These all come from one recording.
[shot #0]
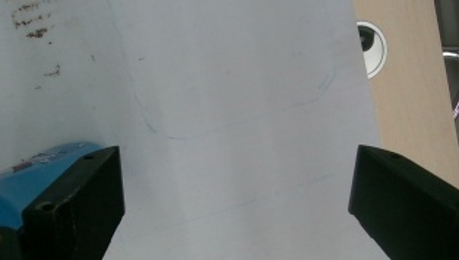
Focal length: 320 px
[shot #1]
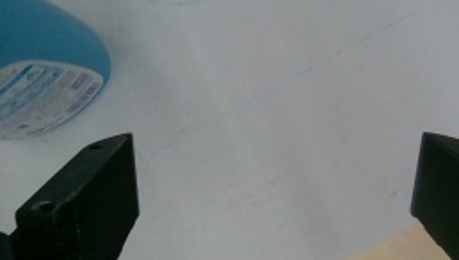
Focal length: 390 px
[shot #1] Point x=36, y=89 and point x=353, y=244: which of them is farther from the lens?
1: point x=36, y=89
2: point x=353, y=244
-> 2: point x=353, y=244
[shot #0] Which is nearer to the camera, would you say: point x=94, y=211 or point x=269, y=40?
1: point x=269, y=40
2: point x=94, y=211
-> 2: point x=94, y=211
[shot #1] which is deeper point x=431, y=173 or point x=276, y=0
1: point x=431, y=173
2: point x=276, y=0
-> 2: point x=276, y=0
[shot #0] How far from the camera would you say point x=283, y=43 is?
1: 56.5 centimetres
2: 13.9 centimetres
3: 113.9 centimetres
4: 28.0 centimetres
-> 4: 28.0 centimetres
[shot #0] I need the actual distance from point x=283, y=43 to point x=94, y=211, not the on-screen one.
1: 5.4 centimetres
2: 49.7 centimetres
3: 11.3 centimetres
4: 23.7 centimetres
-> 4: 23.7 centimetres
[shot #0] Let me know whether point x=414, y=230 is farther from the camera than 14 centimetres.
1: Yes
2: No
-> 2: No
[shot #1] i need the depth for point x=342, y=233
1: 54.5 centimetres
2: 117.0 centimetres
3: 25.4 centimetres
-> 3: 25.4 centimetres
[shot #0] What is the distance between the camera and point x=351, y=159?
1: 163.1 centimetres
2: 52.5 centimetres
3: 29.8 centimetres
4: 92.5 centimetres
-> 3: 29.8 centimetres
